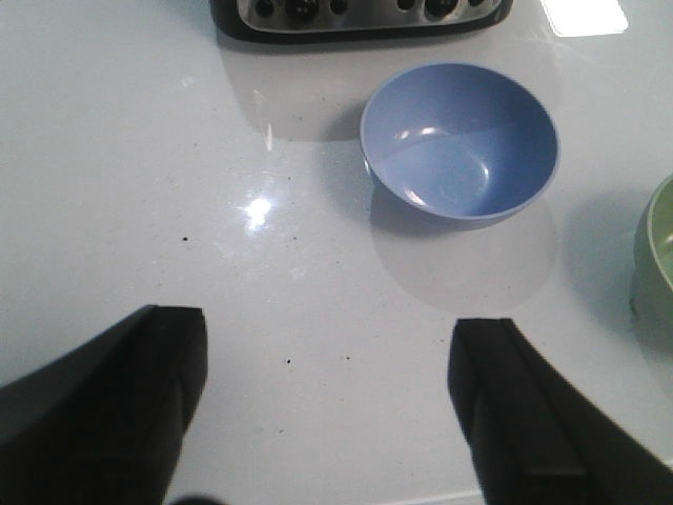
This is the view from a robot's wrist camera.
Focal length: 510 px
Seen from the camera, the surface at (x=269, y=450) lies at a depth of 305mm.
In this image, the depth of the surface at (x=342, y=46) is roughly 463mm.
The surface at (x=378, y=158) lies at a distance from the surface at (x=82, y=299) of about 231mm.
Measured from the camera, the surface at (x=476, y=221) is 320mm away.
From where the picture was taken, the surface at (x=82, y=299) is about 345mm away.
